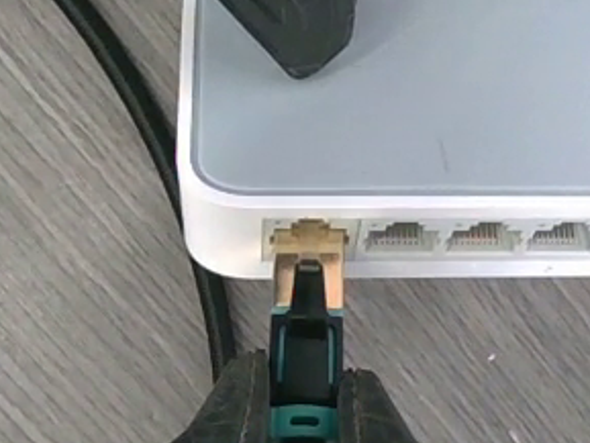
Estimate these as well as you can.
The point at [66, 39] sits 20.1 centimeters from the camera.
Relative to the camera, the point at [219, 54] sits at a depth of 15.7 centimeters.
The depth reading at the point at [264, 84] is 15.4 centimeters.
